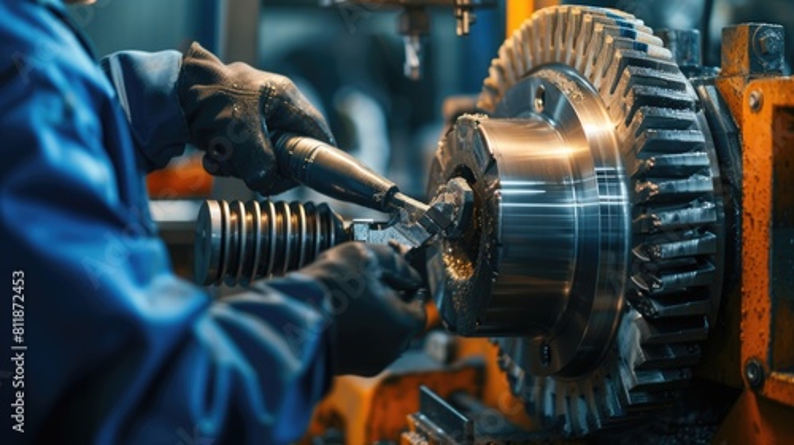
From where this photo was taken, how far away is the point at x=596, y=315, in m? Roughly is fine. 1.3 m or so.
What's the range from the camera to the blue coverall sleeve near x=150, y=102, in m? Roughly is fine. 1.4 m.
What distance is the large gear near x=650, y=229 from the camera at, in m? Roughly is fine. Somewhere near 1.2 m.
